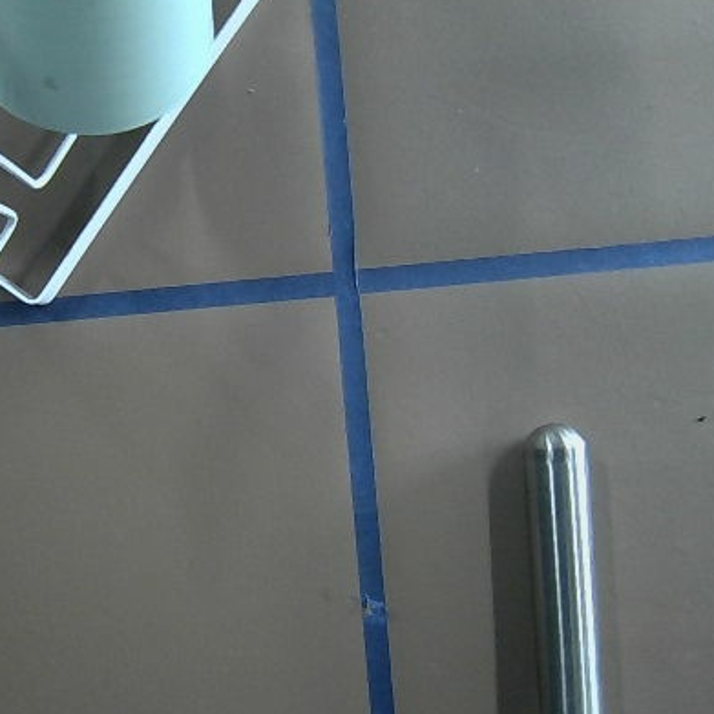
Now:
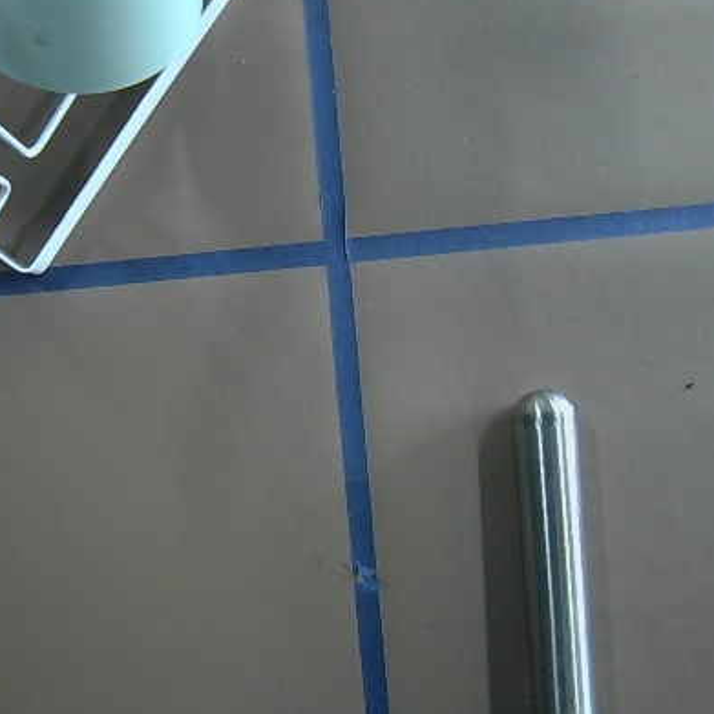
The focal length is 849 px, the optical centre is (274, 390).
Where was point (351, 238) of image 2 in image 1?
[361, 269]
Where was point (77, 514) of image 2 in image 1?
[84, 545]
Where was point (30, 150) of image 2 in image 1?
[36, 181]
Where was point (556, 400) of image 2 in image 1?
[567, 436]
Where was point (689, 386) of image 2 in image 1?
[701, 419]
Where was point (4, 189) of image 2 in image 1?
[11, 220]
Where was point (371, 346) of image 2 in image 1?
[381, 378]
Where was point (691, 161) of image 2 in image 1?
[704, 193]
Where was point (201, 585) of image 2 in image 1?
[209, 617]
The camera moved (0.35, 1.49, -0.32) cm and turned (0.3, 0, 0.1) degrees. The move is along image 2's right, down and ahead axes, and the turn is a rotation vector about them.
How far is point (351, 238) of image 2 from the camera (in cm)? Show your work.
Match in image 1: (361, 269)
Lens distortion: small
Without the rotation = (361, 269) rotated by (-0.3, 0, -0.1) degrees = (361, 273)
Disparity in y = 273 - 238 = 35 px
Pixels from centre = 273 - 390 = -117 px
Depth = (focal length × move down - pixels from centre × move ahead) / disparity = (849 × 1.49 - (-117) × (-0.32)) / 35 = (1265.01 - 37.44) / 35 = 1227.57 / 35 = 35.1 cm
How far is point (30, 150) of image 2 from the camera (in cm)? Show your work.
Match in image 1: (36, 181)
Lens distortion: small
Without the rotation = (36, 181) rotated by (-0.3, 0, -0.1) degrees = (36, 186)
Disparity in y = 186 - 150 = 36 px
Pixels from centre = 186 - 390 = -204 px
Depth = (focal length × move down - pixels from centre × move ahead) / disparity = (849 × 1.49 - (-204) × (-0.32)) / 36 = (1265.01 - 65.28) / 36 = 1199.73 / 36 = 33.3 cm
